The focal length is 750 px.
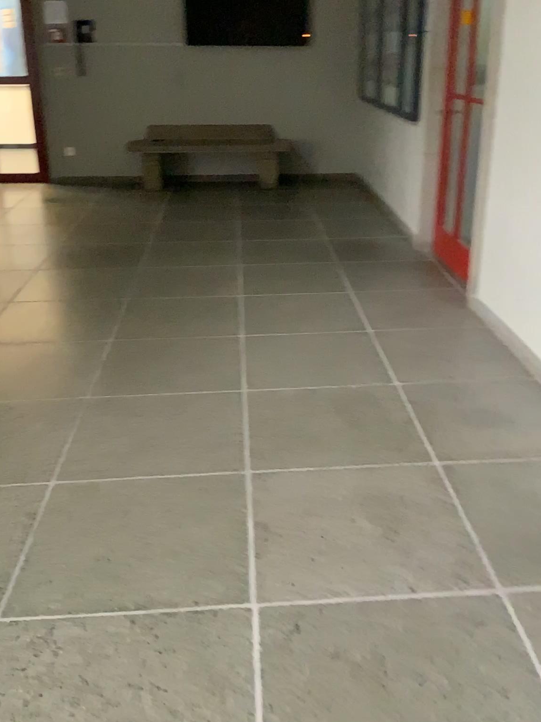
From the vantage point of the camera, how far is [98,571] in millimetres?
2232

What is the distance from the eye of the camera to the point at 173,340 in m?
3.88

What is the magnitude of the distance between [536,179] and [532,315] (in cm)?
63

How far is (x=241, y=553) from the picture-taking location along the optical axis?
2.30m

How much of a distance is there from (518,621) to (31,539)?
1.45 meters

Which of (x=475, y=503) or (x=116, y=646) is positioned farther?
(x=475, y=503)

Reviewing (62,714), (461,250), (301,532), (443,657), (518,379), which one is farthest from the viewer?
(461,250)

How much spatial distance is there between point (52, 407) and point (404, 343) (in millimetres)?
1717

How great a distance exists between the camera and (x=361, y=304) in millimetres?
4353

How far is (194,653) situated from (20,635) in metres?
0.46

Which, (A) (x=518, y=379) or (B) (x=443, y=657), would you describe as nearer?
(B) (x=443, y=657)

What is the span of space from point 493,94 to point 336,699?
3.10 meters

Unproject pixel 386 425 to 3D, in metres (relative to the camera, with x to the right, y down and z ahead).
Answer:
(0.46, 0.26, 3.01)

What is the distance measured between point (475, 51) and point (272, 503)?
2.82 meters

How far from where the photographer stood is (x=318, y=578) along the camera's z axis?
2188 mm

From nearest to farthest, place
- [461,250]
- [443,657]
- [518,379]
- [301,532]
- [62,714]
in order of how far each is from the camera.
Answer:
[62,714] < [443,657] < [301,532] < [518,379] < [461,250]

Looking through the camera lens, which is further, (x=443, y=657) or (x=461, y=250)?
(x=461, y=250)

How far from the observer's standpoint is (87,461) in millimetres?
2810

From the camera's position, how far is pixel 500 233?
149 inches

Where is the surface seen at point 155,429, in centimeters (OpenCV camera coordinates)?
(-46, 27, 302)

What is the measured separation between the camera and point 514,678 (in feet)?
6.05

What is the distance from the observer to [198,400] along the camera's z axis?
3245mm

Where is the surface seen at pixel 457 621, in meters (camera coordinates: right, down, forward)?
(0.50, 0.69, 2.02)
